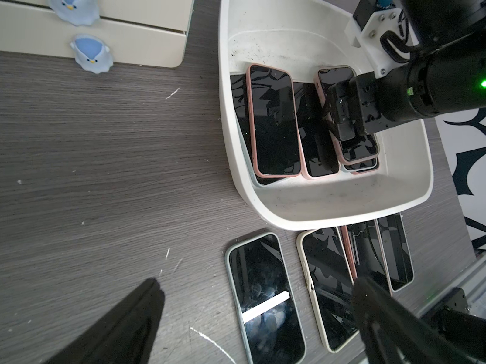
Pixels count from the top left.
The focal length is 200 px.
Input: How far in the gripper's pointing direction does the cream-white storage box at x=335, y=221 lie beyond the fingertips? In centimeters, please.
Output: around 11.2cm
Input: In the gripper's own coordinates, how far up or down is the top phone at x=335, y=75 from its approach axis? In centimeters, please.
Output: 7.5cm up
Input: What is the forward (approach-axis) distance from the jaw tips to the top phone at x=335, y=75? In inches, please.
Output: around 12.1in
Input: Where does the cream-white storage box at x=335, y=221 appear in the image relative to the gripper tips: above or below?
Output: above
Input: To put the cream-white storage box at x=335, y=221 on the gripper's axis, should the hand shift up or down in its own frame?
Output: down
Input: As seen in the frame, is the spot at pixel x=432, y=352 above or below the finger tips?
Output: below
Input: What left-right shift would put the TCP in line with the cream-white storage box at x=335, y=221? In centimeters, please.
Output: 8.9cm to the right
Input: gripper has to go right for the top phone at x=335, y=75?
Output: yes
